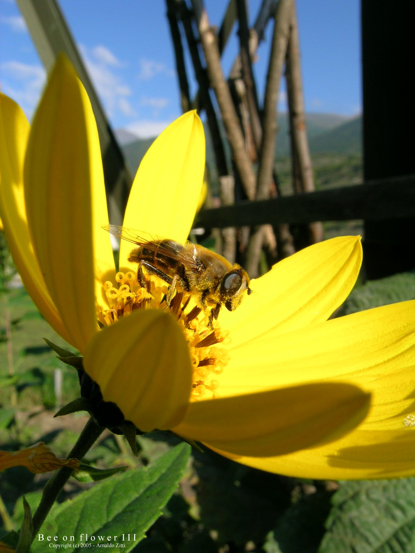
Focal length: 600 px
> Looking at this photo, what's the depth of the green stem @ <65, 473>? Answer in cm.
6.1 cm.
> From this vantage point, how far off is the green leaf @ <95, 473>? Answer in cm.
6.3 cm.
